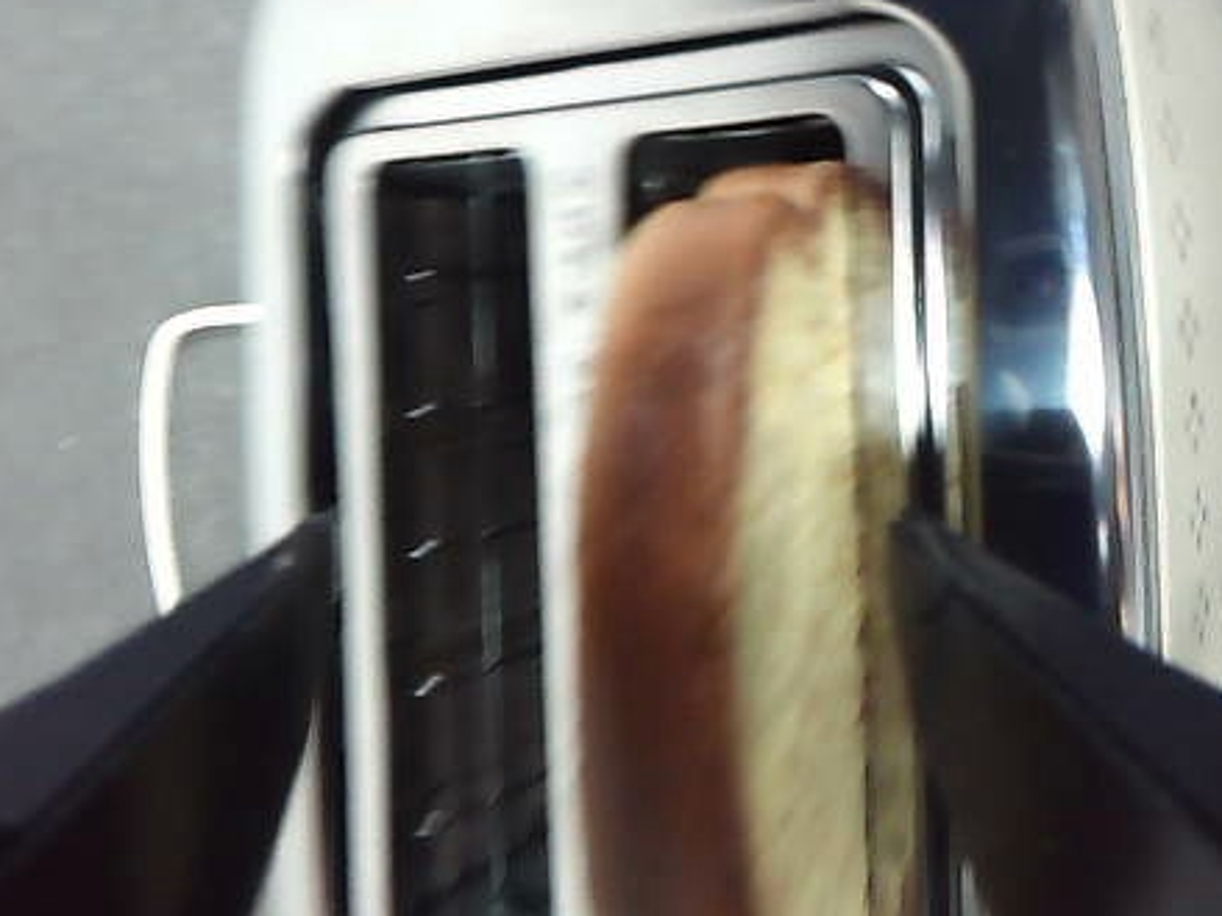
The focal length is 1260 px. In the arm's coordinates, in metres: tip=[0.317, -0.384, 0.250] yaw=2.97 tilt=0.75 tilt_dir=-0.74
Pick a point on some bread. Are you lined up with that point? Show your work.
Bread: pixel (747, 574)
Going straight down, the gripper lands at: (731, 526)
Error right in the picture ≈ 0.001 m
Error up in the picture ≈ -0.006 m
Picture right, in the arm's axes = (cos(yaw), sin(yaw)) = (cos(2.97), sin(2.97)) = (-0.985, 0.171)
Picture up, in the arm's axes = (-sin(yaw), cos(yaw)) = (-0.171, -0.985)
Move = error right × picture right + error up × picture up = 0.001 × (-0.985, 0.171) + (-0.006) × (-0.171, -0.985) = (0.000, 0.006) m
Goal = tip + move = (0.317, -0.384) + (0.000, 0.006) = (0.317, -0.378) m
Length of the move = √(0.000² + 0.006²) = 0.006 m
Lined up (within 0.02 m)? 0.006 < 0.02, so yes
